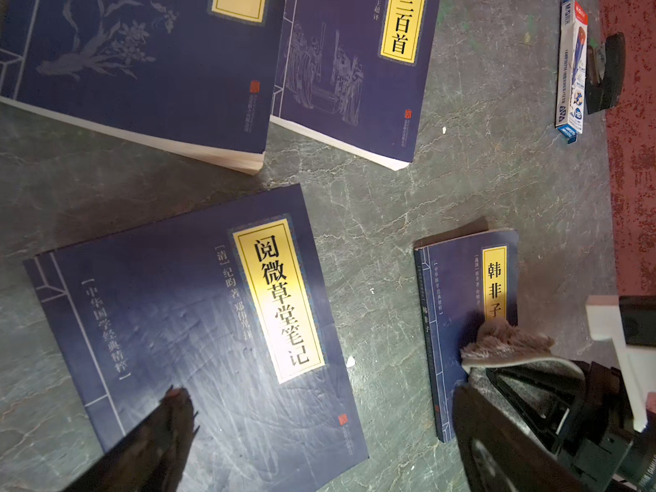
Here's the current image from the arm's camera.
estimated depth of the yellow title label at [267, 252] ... 16 centimetres.
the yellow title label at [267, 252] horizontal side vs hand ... Left.
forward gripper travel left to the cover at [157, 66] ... 12 centimetres.
